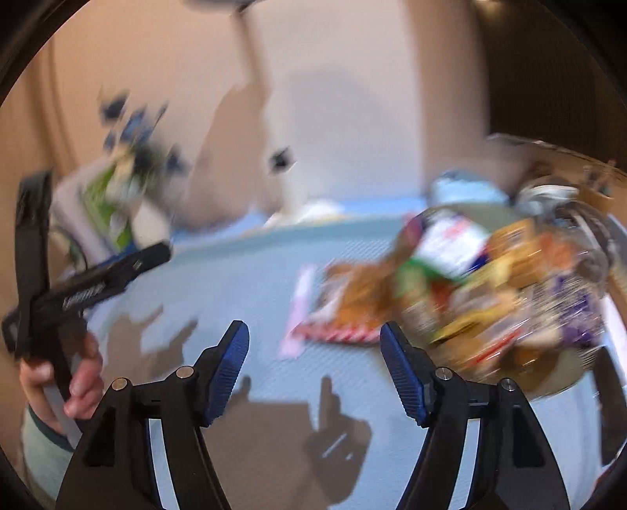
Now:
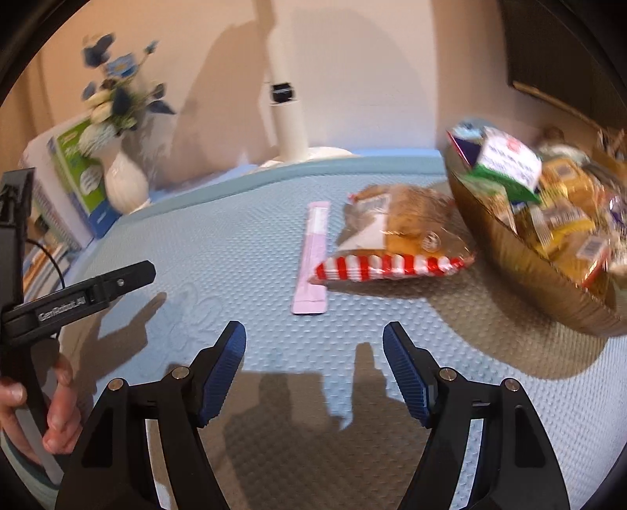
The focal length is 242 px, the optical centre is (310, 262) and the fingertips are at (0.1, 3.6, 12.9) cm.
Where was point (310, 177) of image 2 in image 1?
[301, 240]
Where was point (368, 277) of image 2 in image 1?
[331, 338]
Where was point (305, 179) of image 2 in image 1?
[297, 242]
